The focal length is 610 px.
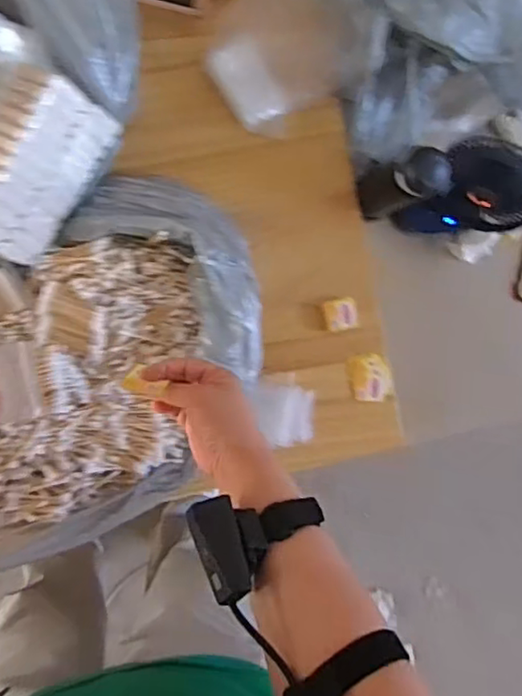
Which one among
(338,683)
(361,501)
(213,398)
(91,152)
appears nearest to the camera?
(338,683)

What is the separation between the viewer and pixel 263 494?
0.505 meters

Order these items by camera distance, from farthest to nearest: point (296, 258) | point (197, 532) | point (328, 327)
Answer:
point (296, 258) > point (328, 327) > point (197, 532)

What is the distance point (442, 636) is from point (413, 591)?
12.3 cm

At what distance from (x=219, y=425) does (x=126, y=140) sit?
0.524 m

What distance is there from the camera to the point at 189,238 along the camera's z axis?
68.9cm

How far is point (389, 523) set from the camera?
1466mm

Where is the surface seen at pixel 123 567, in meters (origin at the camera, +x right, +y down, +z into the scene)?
(-0.289, 0.451, 1.335)

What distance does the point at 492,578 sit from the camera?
1534mm

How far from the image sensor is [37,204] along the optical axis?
2.181 feet

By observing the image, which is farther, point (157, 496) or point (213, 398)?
point (157, 496)

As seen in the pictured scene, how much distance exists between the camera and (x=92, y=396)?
0.731 m

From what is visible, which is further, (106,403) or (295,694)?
(106,403)

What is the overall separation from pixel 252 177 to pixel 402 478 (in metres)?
0.845

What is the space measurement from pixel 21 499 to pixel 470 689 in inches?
48.45

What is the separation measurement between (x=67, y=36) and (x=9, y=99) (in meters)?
0.104

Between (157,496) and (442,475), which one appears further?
(442,475)

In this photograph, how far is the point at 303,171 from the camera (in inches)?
36.24

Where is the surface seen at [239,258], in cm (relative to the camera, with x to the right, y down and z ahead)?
(-2.9, -11.9, 78.7)

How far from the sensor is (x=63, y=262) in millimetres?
703

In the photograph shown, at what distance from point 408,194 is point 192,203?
0.282 meters

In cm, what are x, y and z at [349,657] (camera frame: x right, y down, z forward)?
(5.6, 19.5, 41.6)

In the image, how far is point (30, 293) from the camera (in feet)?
2.282
